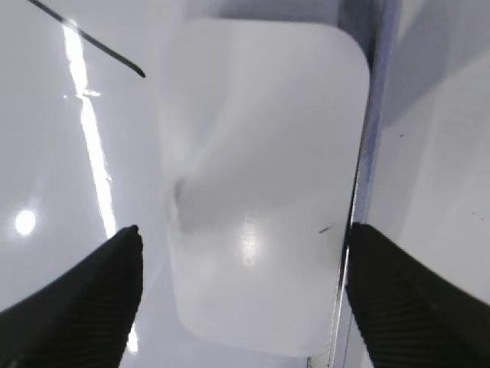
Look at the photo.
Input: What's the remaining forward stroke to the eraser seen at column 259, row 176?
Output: 0.007 meters.
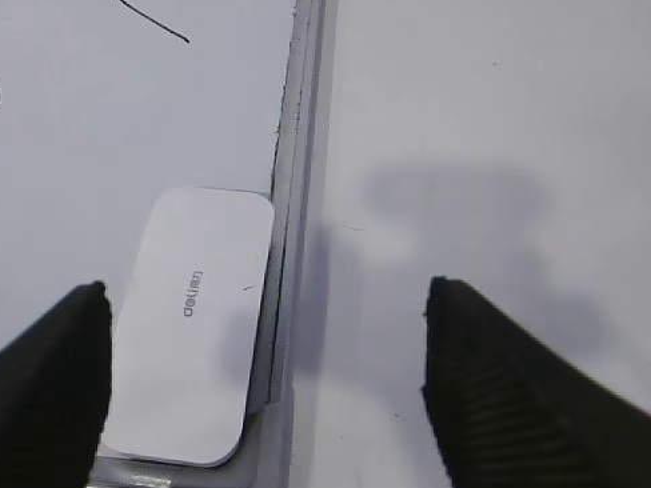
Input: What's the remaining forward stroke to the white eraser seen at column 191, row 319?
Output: 0.136 meters.
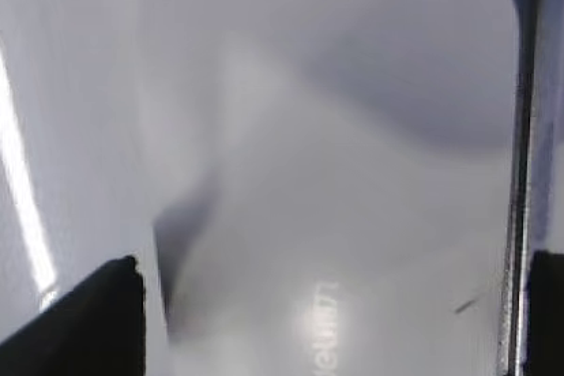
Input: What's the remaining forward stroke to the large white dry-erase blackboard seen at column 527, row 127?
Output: 0.021 meters.
